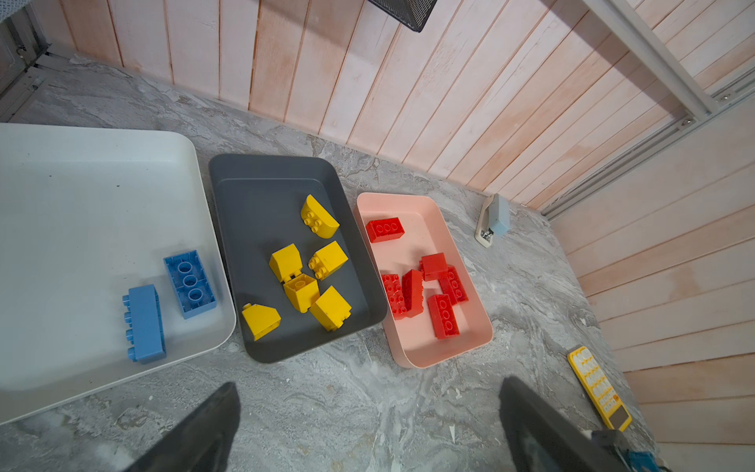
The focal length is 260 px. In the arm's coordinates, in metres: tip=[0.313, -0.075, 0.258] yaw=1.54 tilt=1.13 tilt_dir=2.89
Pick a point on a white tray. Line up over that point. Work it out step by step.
White tray: at (81, 184)
Spot straight below the gripper: (267, 429)
Gap right in the picture ~ -0.253 m
Gap up in the picture ~ 0.221 m
Picture right, in the arm's axes = (cos(yaw), sin(yaw)) = (cos(1.54), sin(1.54)) = (0.031, 1.000)
Picture up, in the arm's axes = (-sin(yaw), cos(yaw)) = (-1.000, 0.031)
Move = gap right * picture right + gap up * picture up = -0.253 * (0.031, 1.000) + 0.221 * (-1.000, 0.031) = (-0.229, -0.246) m
Goal = tip + move = (0.313, -0.075) + (-0.229, -0.246) = (0.084, -0.321) m
Distance to move = sqrt((-0.229)**2 + (-0.246)**2) = 0.336 m
Lined up to begin with (within 0.02 m)? 0.336 >= 0.02, so no
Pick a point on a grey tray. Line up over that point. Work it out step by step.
Grey tray: at (253, 192)
Spot straight below the gripper: (267, 429)
Gap right in the picture ~ -0.080 m
Gap up in the picture ~ 0.282 m
Picture right, in the arm's axes = (cos(yaw), sin(yaw)) = (cos(1.54), sin(1.54)) = (0.031, 1.000)
Picture up, in the arm's axes = (-sin(yaw), cos(yaw)) = (-1.000, 0.031)
Move = gap right * picture right + gap up * picture up = -0.080 * (0.031, 1.000) + 0.282 * (-1.000, 0.031) = (-0.284, -0.071) m
Goal = tip + move = (0.313, -0.075) + (-0.284, -0.071) = (0.029, -0.146) m
Distance to move = sqrt((-0.284)**2 + (-0.071)**2) = 0.293 m
Lined up to begin with (within 0.02 m)? 0.293 >= 0.02, so no
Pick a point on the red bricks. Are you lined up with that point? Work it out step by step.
Red bricks: at (384, 229)
Spot straight below the gripper: (267, 429)
Gap right in the picture ~ 0.135 m
Gap up in the picture ~ 0.269 m
Picture right, in the arm's axes = (cos(yaw), sin(yaw)) = (cos(1.54), sin(1.54)) = (0.031, 1.000)
Picture up, in the arm's axes = (-sin(yaw), cos(yaw)) = (-1.000, 0.031)
Move = gap right * picture right + gap up * picture up = 0.135 * (0.031, 1.000) + 0.269 * (-1.000, 0.031) = (-0.265, 0.143) m
Goal = tip + move = (0.313, -0.075) + (-0.265, 0.143) = (0.048, 0.068) m
Distance to move = sqrt((-0.265)**2 + 0.143**2) = 0.301 m
Lined up (within 0.02 m)? 0.301 >= 0.02, so no
